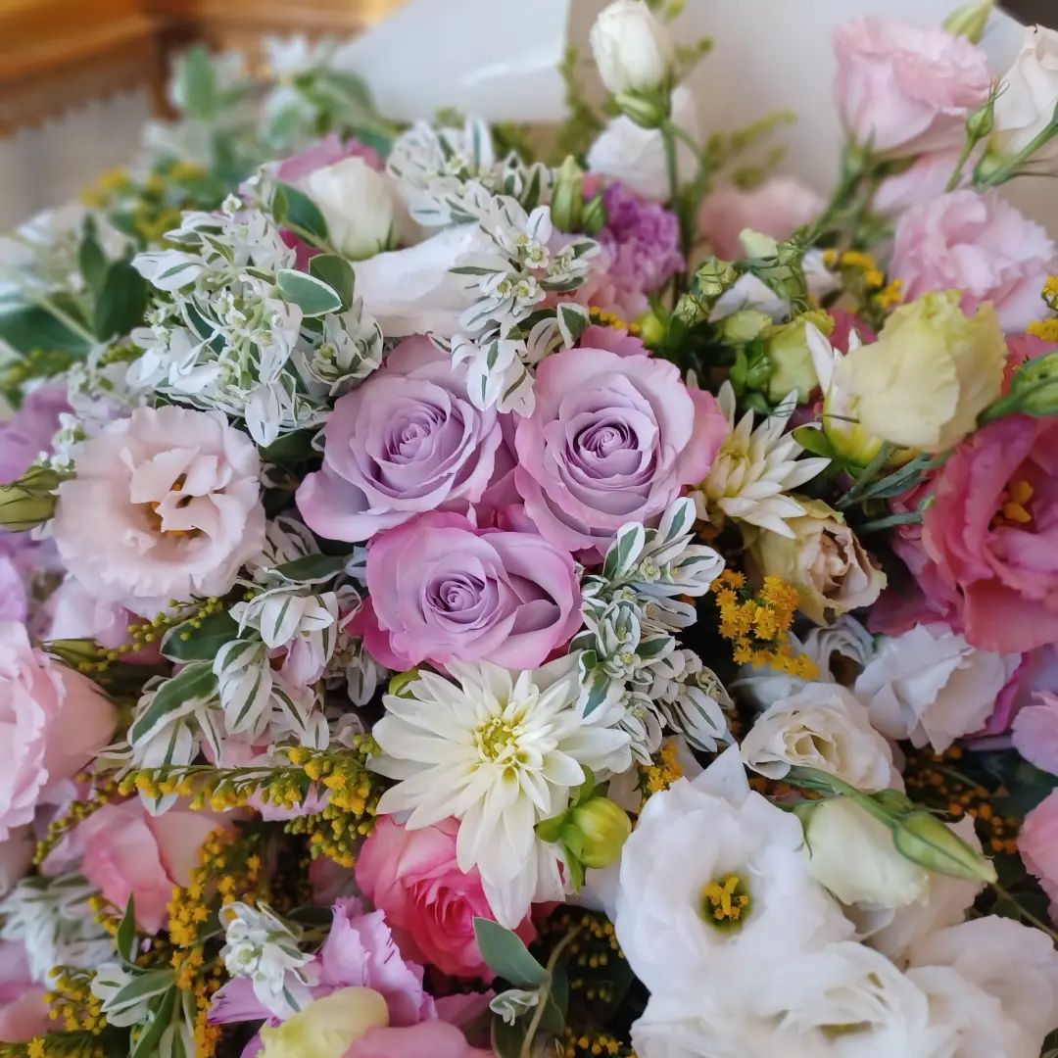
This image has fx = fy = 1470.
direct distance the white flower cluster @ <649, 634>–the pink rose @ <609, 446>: 2 inches.
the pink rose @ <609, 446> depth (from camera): 16 inches.
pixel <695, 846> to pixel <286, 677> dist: 5 inches.
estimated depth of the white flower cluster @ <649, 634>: 16 inches.
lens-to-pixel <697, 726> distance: 16 inches.
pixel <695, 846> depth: 15 inches.
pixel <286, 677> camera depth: 16 inches.
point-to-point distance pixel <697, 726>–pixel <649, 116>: 8 inches.
